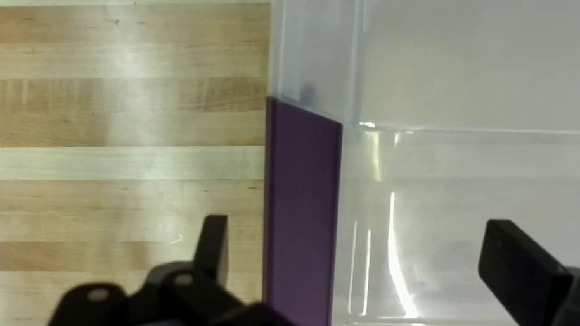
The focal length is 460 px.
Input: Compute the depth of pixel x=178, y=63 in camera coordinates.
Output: Approx. 0.350 m.
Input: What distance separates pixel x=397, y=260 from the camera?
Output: Approx. 0.384 m.
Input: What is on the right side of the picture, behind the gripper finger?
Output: A clear plastic container
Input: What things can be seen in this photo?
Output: A striped wooden surface, a clear plastic container, a flat purple piece and black gripper fingers are in view.
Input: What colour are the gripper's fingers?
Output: Black
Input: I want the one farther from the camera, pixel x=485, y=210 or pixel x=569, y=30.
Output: Pixel x=485, y=210.
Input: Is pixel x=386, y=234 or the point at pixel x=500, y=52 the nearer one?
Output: The point at pixel x=500, y=52.
